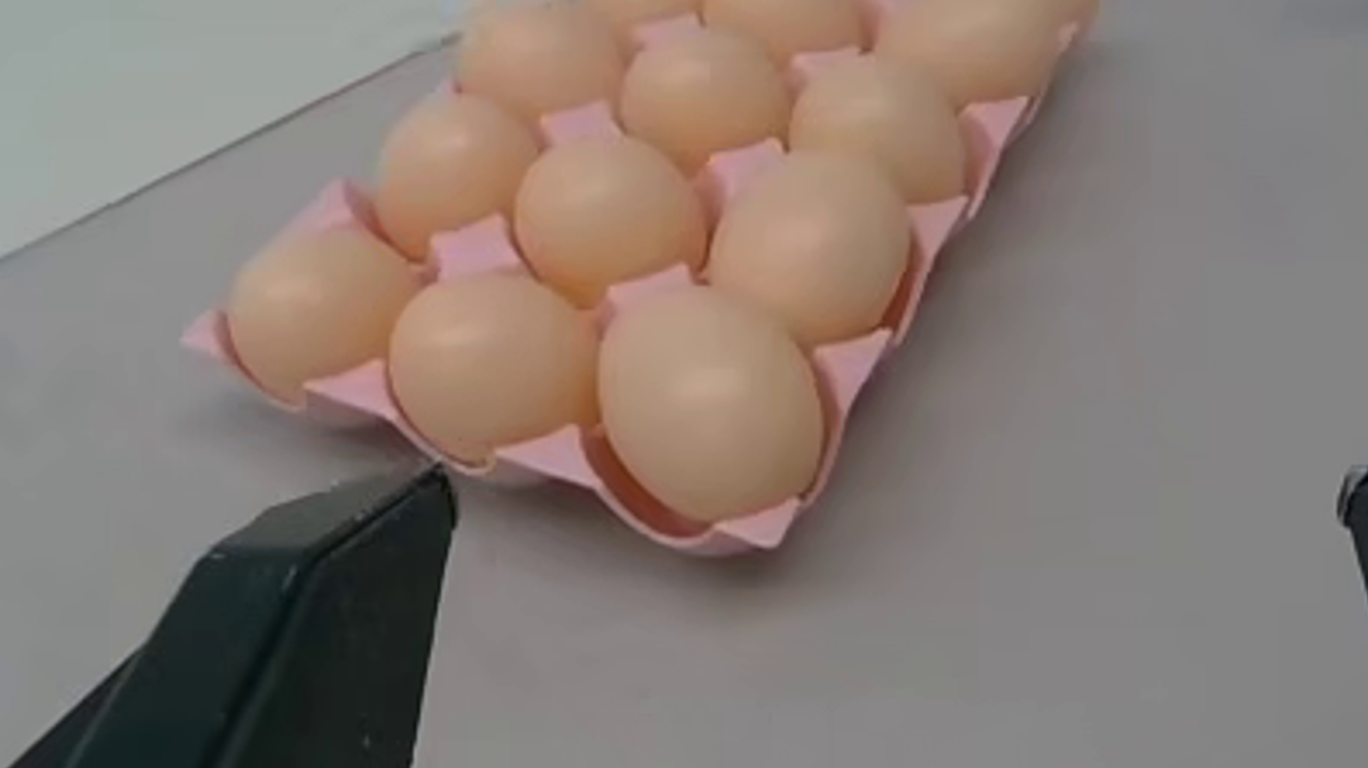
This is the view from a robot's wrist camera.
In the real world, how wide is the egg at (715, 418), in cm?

Approximately 3.9 centimeters

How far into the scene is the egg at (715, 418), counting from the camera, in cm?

Approximately 23.6 centimeters

